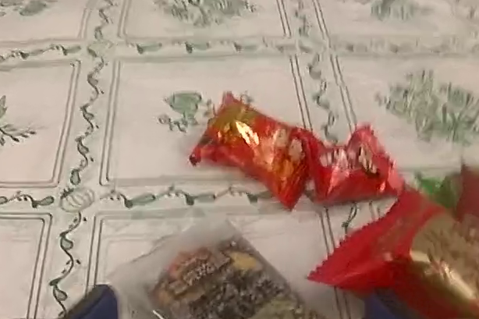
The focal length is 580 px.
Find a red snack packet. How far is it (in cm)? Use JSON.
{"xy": [242, 138], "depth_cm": 21.3}
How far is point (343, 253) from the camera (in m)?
0.170
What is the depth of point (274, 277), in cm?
16.6
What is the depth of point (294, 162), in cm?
21.2
